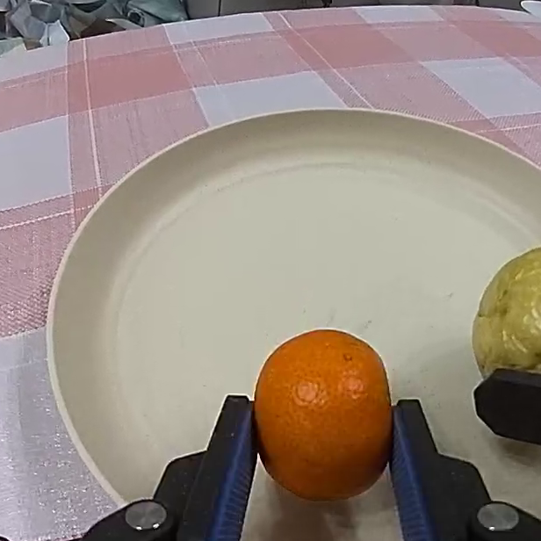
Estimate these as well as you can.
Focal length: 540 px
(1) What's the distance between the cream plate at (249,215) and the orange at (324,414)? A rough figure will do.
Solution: approx. 12 centimeters
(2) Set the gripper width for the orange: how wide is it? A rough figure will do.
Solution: approx. 3 centimeters
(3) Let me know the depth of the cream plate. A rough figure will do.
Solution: approx. 21 centimeters
